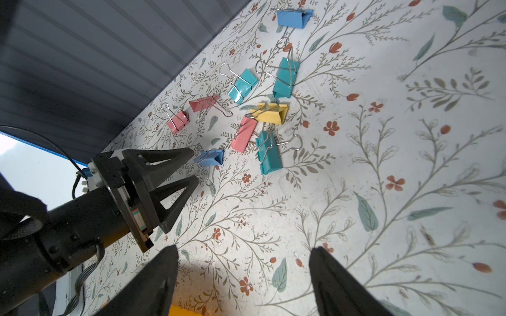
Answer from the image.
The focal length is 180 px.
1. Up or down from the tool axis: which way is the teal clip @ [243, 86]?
Up
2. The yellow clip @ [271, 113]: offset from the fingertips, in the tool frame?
Right 3.4 centimeters, up 2.6 centimeters and forward 18.0 centimeters
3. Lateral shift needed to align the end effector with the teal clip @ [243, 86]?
Left 0.6 centimeters
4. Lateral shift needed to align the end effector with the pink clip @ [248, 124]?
Right 0.3 centimeters
